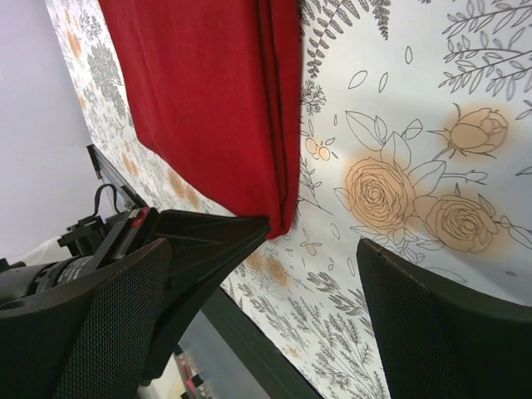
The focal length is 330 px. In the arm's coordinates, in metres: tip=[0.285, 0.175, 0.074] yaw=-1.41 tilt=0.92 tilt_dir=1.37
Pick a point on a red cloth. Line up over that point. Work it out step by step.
Red cloth: pixel (211, 68)
Where the gripper would land: (350, 198)
Offset right in the image ≈ -0.095 m
Offset up in the image ≈ 0.058 m
Image right, in the arm's axes = (cos(yaw), sin(yaw)) = (cos(-1.41), sin(-1.41)) = (0.160, -0.987)
Image up, in the arm's axes = (-sin(yaw), cos(yaw)) = (0.987, 0.160)
Move = offset right · image right + offset up · image up = -0.095 · (0.160, -0.987) + 0.058 · (0.987, 0.160) = (0.042, 0.103) m
Target = tip + move = (0.285, 0.175) + (0.042, 0.103) = (0.327, 0.278) m
Distance to move = √(0.042² + 0.103²) = 0.111 m
Lined up already (within 0.02 m)? 0.111 ≥ 0.02, so no
